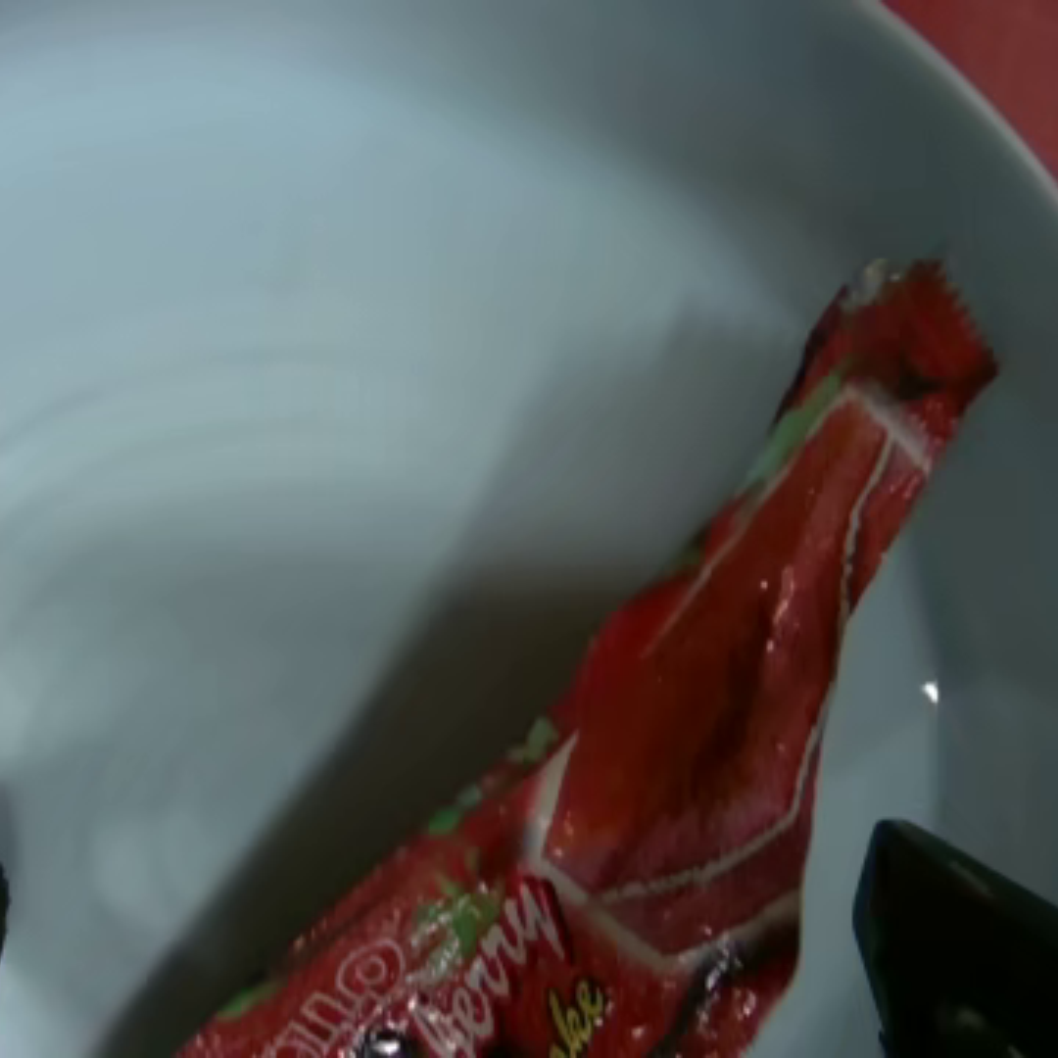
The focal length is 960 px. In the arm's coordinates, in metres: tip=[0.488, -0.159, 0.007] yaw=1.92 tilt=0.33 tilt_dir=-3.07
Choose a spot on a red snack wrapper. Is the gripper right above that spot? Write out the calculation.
Red snack wrapper: pixel (577, 924)
Where the gripper would land: (422, 869)
Offset right in the picture ~ 0.011 m
Offset up in the picture ~ 0.002 m
Picture right, in the arm's axes = (cos(yaw), sin(yaw)) = (cos(1.92), sin(1.92)) = (-0.342, 0.940)
Picture up, in the arm's axes = (-sin(yaw), cos(yaw)) = (-0.940, -0.342)
Move = offset right * picture right + offset up * picture up = 0.011 * (-0.342, 0.940) + 0.002 * (-0.940, -0.342) = (-0.006, 0.010) m
Goal = tip + move = (0.488, -0.159) + (-0.006, 0.010) = (0.482, -0.149) m
Distance to move = sqrt((-0.006)**2 + 0.010**2) = 0.012 m
Lined up (within 0.02 m)? 0.012 < 0.02, so yes
